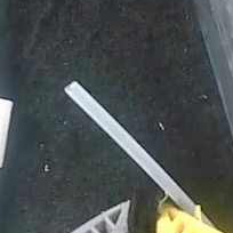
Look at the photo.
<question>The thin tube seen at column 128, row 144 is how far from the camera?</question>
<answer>Maybe 14.3 cm.</answer>
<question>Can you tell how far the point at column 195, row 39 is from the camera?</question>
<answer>I'd estimate 14.6 cm.</answer>
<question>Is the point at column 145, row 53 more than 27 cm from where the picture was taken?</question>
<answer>no</answer>
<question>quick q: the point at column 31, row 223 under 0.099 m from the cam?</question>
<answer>no</answer>
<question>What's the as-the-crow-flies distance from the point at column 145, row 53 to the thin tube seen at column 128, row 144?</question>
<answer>It's about 2.6 cm.</answer>
